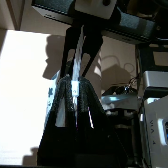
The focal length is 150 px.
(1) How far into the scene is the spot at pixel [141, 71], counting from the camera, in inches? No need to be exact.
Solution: About 20 inches.
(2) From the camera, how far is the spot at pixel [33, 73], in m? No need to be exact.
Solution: 0.28 meters or so.
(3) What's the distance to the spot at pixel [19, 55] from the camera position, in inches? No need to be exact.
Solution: Approximately 11 inches.
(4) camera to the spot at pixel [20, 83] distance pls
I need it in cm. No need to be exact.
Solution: Roughly 27 centimeters from the viewpoint.
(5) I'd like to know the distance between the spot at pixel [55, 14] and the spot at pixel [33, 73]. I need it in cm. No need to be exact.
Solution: Roughly 16 centimeters in a straight line.
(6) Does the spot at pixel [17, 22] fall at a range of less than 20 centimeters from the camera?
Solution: No.
